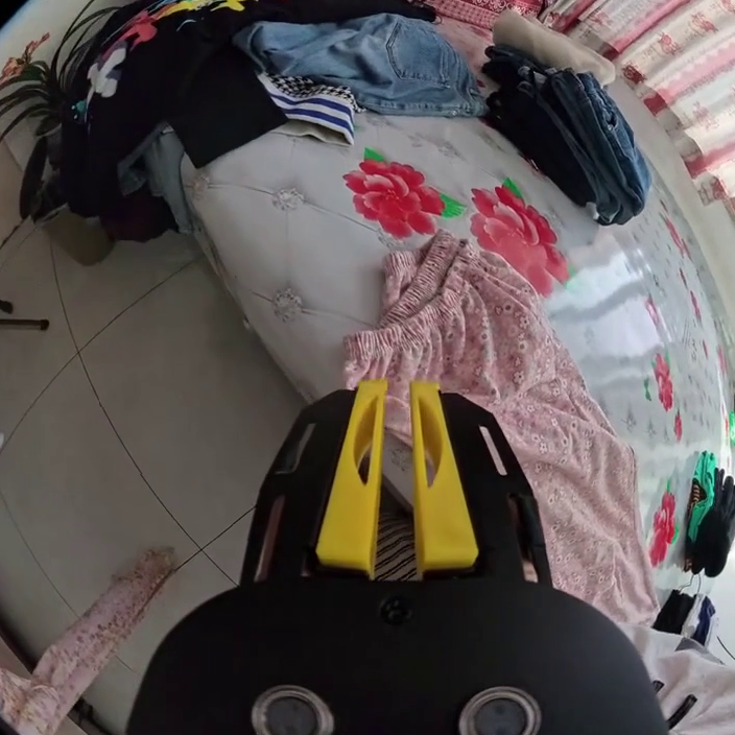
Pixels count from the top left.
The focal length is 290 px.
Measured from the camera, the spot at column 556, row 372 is 39.2 cm away.
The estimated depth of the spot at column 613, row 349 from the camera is 50.4 cm.
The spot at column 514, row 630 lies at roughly 3.7 cm from the camera.
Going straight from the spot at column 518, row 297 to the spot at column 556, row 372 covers 15.5 cm.
